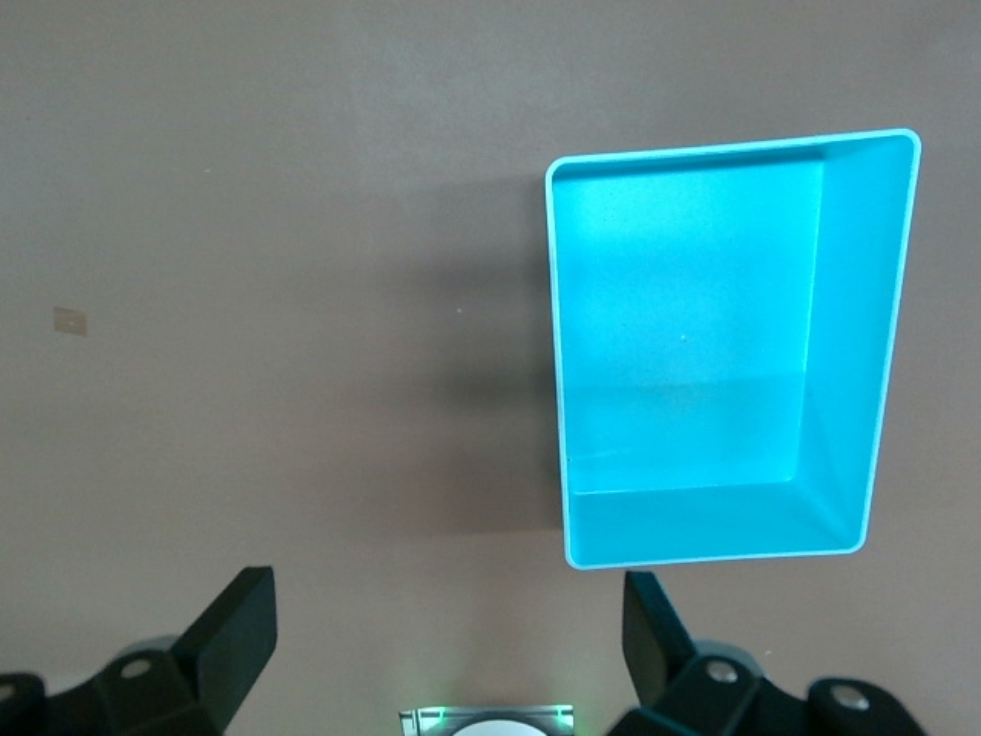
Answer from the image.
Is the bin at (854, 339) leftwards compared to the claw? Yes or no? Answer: No
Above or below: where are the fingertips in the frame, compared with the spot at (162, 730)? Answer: Above
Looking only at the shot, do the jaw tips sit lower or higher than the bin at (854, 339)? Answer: Lower
